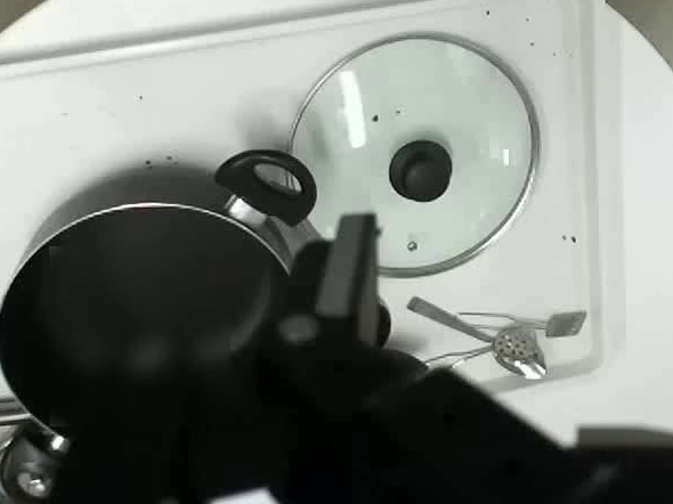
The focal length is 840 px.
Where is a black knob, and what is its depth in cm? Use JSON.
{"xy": [421, 168], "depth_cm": 78.9}
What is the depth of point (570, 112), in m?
0.820
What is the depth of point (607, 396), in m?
0.957
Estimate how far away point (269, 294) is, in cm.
83.2
